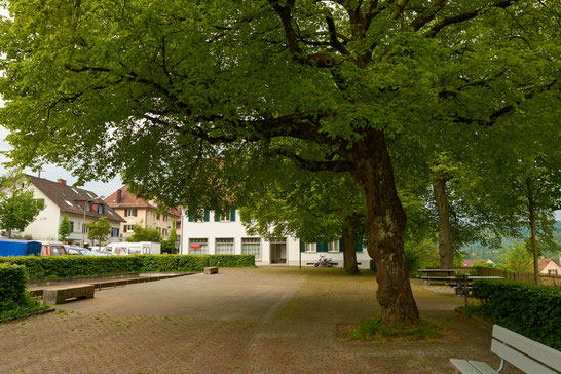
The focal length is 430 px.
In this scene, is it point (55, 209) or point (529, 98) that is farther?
point (55, 209)

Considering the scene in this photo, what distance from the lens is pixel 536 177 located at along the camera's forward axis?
1779 centimetres

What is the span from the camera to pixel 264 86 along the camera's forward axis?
9.50 m

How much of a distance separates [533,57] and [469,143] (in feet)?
16.1

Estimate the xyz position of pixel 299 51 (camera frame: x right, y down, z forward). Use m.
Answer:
(0.42, -2.97, 9.36)

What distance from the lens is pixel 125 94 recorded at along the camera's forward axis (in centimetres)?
941

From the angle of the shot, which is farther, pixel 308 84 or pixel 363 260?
pixel 363 260

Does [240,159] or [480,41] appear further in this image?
[240,159]

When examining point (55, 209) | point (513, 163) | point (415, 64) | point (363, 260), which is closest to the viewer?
point (415, 64)

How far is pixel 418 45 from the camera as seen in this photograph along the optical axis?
7.54 meters

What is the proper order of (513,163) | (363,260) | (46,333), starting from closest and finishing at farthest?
(46,333) → (513,163) → (363,260)

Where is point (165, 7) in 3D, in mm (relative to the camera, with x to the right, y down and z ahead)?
(-2287, -3581, 8515)

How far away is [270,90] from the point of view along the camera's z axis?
9.49m

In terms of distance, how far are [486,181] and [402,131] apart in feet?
32.5

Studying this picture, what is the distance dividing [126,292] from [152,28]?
12669mm

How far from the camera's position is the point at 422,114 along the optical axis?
8034 millimetres

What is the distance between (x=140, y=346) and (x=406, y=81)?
6869 millimetres

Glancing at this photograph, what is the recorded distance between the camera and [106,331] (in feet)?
30.7

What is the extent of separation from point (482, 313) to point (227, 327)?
6373mm

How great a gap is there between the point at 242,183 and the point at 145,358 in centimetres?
866

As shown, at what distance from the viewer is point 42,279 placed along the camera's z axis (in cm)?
1942

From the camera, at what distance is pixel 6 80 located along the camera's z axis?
969 cm

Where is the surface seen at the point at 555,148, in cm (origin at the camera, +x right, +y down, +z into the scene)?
(709, -100, 1100)
